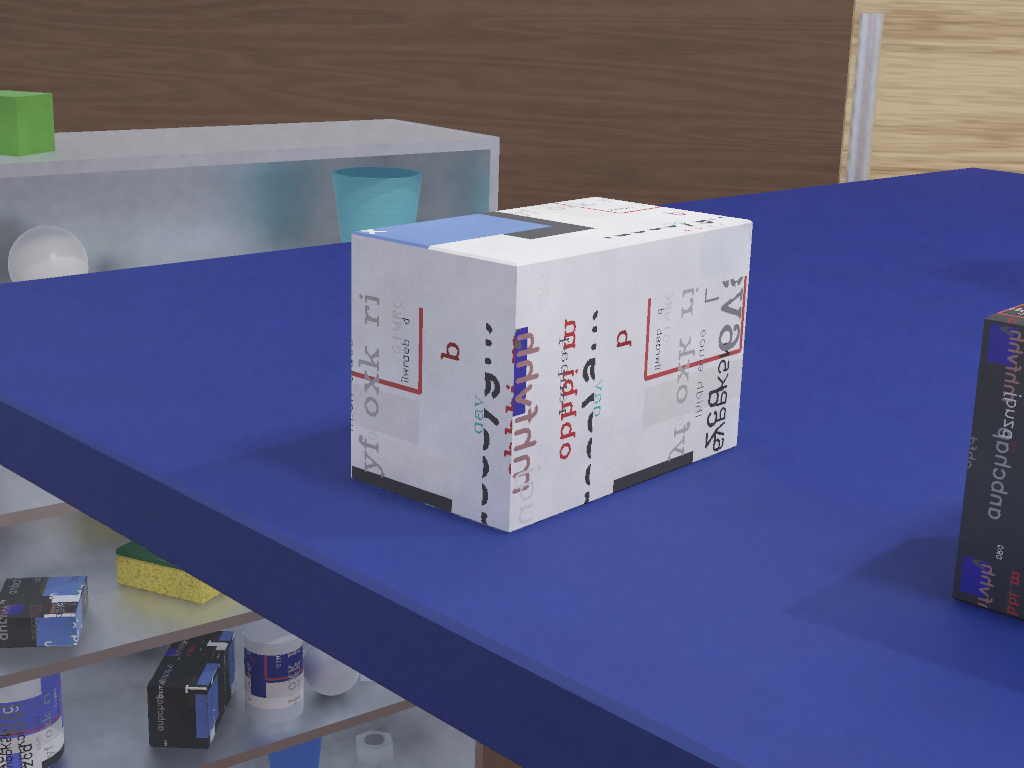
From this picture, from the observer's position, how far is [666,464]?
1.608ft

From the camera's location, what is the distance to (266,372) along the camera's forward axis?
1.967 feet

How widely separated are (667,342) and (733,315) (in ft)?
0.12

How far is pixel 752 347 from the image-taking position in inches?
26.15

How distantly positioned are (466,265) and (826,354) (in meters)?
0.28

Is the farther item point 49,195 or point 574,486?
point 49,195

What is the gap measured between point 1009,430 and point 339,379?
29.0cm

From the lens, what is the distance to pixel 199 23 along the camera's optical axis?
2898 millimetres

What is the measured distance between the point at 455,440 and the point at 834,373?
9.37 inches

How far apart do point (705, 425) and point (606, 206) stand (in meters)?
0.08

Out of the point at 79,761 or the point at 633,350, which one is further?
the point at 79,761

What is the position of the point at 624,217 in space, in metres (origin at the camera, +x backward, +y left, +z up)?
(-0.497, -0.037, 0.055)

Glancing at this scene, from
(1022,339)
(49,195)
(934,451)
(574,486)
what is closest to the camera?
(1022,339)

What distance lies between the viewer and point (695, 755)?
0.32 metres

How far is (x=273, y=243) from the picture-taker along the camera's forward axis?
1.49 metres

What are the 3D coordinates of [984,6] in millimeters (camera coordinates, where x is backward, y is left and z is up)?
(-1723, -545, 435)

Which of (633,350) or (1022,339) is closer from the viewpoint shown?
(1022,339)

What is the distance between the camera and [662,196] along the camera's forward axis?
2.87 meters

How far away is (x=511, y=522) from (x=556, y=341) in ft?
0.18

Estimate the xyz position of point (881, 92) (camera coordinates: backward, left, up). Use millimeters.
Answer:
(-1762, -435, 344)

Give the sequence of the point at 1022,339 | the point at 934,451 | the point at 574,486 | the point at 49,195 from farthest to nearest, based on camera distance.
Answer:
the point at 49,195, the point at 934,451, the point at 574,486, the point at 1022,339

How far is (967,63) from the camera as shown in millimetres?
1742

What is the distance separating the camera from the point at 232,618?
1347 mm
